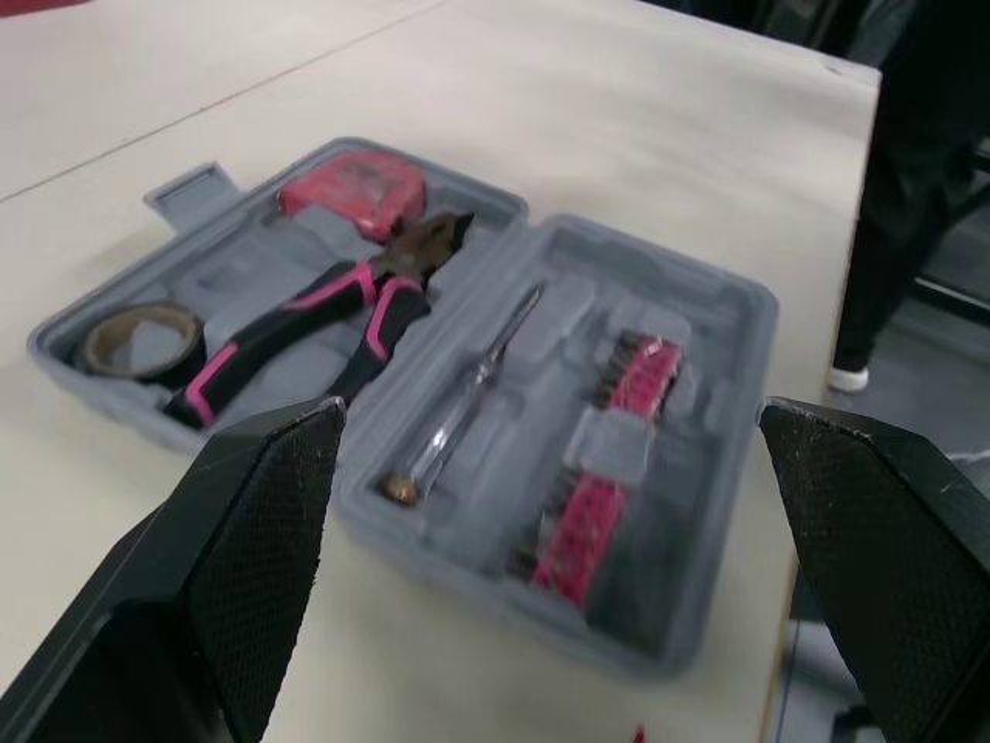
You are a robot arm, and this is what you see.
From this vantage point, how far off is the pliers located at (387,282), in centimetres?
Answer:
approx. 26.8 centimetres
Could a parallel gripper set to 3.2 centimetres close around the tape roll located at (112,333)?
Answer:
no
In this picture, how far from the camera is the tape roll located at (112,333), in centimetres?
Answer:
approx. 22.8 centimetres
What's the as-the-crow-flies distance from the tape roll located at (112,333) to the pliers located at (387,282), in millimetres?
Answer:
approx. 109 millimetres
